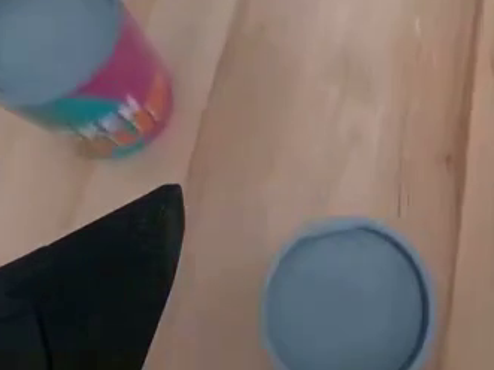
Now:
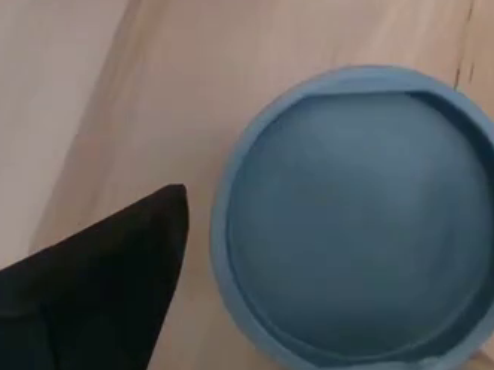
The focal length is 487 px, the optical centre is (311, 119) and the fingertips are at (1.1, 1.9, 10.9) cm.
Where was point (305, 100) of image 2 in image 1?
[301, 242]
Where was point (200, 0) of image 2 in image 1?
[227, 180]
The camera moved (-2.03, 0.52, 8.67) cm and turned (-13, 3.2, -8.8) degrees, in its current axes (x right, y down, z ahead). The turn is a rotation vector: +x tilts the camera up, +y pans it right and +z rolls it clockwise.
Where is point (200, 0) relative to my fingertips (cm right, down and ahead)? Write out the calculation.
Match in image 1: (227, 180)
Lens distortion: small
Corrected for the turn = (227, 180) rotated by (13, -3.2, 8.8) degrees = (199, 54)
Disparity in y = 54 - 0 = 54 px
Pixels from centre = 54 - 119 = -65 px
Depth = (focal length * move down - pixels from centre * move ahead) / disparity = (487 * 0.52 - (-65) * 8.67) / 54 = (253.24 - (-563.55)) / 54 = 816.79 / 54 = 15.1 cm
Right of the camera = (x - centre x) * depth / focal length = (200 - 311) * 15.1 / 487 = -3.4 cm
Down from the camera = (y - centre y) * depth / focal length = (0 - 119) * 15.1 / 487 = -3.7 cm
From the fingertips = (right, down, depth) - fingertips = (-3.4, -3.7, 15.1) - (1.1, 1.9, 10.9) = (-4.5, -5.6, 4.2) cm
Between the fingers? no
